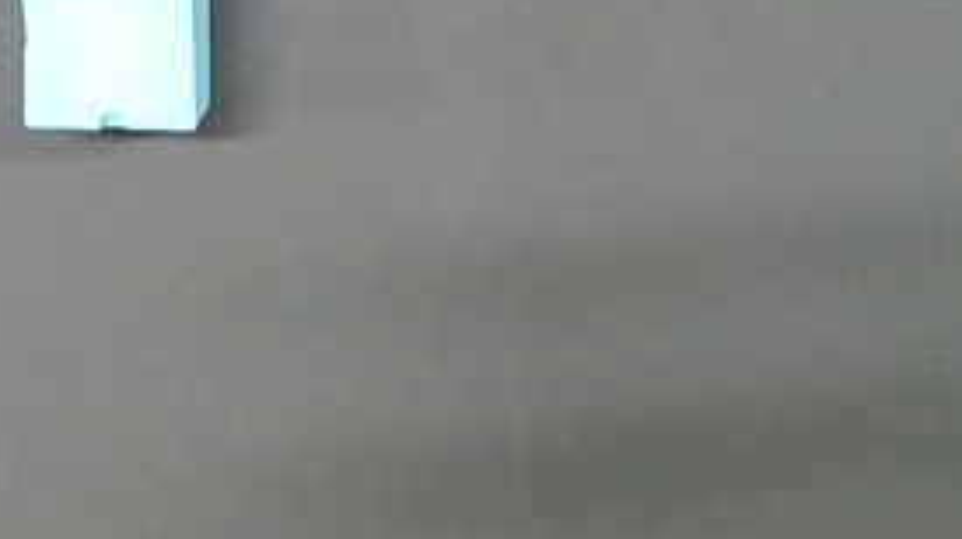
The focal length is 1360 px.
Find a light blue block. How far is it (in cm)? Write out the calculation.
Position in the image: (113, 19)
Edges: (26, 42), (208, 42)
Span in the image = 208 − 26 = 182 px
Physical span ≈ 6.4 cm
Distance = focal length × physical span ÷ span in the image = 1360 × 6.4 ÷ 182 = 47.8 cm
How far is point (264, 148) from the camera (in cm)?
54.2
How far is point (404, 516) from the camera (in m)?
0.587
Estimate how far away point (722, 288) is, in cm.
55.6
